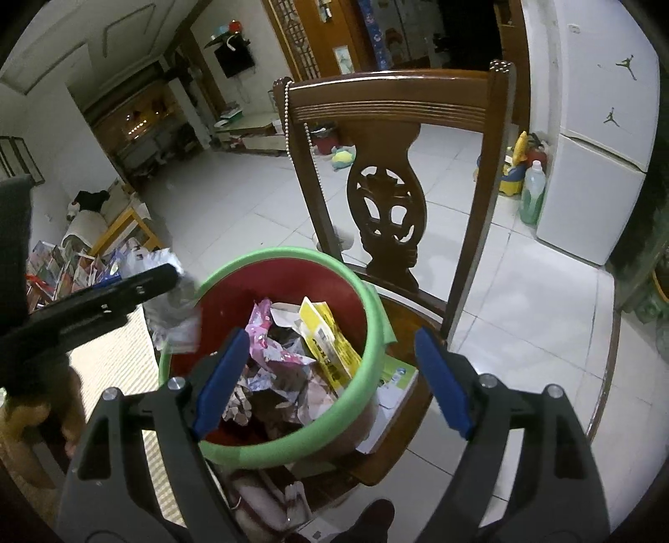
the surface at <179, 173> vs the surface at <507, 267> depth delta (cm): 261.8
the surface at <445, 387> ↔ the surface at <401, 188> distance (cm): 37.4
camera depth of the surface at <445, 387> (cm): 8.3
nearer the camera, the surface at <401, 188> or the surface at <441, 53>: surface at <401, 188>
depth of the surface at <237, 466> (cm): 13.4
